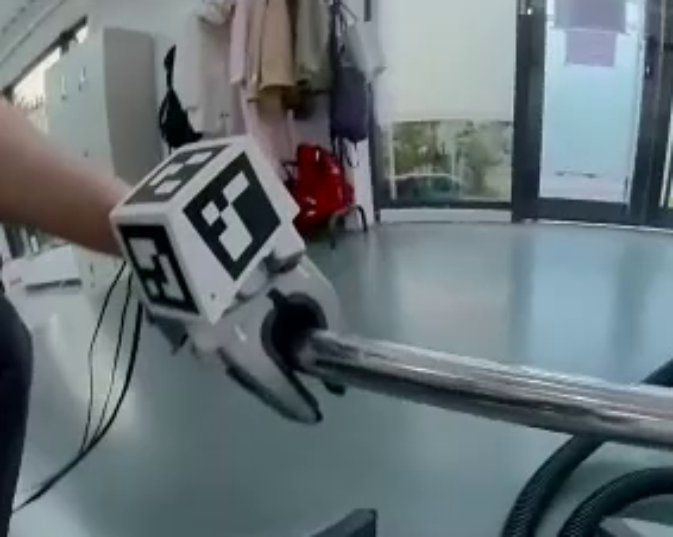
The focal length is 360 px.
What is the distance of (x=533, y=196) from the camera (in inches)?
82.26

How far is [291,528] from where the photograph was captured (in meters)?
0.411

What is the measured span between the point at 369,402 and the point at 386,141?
2.145 metres

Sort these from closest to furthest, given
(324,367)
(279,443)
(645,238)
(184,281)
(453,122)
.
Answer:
(184,281)
(324,367)
(279,443)
(645,238)
(453,122)

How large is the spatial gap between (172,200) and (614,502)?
48.8 centimetres

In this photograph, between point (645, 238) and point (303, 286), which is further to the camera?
point (645, 238)

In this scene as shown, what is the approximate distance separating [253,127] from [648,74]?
2253mm

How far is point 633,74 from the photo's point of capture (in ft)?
5.313

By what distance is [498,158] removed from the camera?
215.1cm

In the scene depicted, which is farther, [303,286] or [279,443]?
[279,443]

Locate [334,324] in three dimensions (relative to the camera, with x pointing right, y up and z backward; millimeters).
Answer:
(-3, -45, -303)

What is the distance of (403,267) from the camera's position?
1.440 meters

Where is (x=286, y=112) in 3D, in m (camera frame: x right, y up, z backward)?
(-0.304, 0.852, -2.100)

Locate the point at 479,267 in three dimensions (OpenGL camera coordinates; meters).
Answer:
(0.525, 0.017, -1.305)

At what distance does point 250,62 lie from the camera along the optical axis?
5.886 feet

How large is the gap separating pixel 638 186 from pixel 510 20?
1.318m

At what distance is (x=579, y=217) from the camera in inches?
77.98

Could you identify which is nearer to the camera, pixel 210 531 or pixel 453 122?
pixel 210 531

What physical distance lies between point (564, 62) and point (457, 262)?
1549mm

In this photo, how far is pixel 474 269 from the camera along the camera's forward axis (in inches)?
50.93

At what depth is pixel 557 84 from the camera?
1.864m

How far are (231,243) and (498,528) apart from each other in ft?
1.331

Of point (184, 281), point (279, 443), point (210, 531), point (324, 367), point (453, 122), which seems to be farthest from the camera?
point (453, 122)
